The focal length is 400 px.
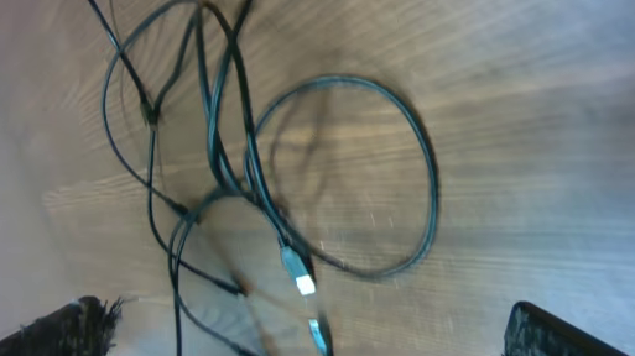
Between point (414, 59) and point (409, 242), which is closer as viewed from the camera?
point (414, 59)

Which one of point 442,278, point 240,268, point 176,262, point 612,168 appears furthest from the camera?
point 176,262

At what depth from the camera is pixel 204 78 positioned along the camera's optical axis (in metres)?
0.317

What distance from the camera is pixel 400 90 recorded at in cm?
21.3

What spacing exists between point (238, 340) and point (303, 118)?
27.1cm

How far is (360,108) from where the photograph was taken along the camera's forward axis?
0.232 m

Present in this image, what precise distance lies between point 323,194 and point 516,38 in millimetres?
148

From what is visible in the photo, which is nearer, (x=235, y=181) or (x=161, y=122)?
(x=235, y=181)

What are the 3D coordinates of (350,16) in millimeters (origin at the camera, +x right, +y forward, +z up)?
(18, 218, 88)

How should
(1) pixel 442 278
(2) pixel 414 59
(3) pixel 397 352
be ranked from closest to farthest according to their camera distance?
1. (2) pixel 414 59
2. (1) pixel 442 278
3. (3) pixel 397 352

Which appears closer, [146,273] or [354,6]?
[354,6]

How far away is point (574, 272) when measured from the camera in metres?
0.185

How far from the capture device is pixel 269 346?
38.1cm

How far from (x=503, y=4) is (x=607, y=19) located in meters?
0.039

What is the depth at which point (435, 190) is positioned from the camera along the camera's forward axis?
0.217m

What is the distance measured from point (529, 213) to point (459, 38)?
88mm

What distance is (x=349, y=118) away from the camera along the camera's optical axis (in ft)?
0.785

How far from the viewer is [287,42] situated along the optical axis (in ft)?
0.825

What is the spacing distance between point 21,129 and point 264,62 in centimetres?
67.7

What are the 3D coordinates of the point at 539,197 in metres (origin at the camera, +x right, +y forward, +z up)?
(0.102, 0.185, -0.009)

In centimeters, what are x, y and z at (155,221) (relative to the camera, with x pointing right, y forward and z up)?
(-18.7, 46.1, -5.1)

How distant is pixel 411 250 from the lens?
240 millimetres

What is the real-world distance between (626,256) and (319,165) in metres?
0.167
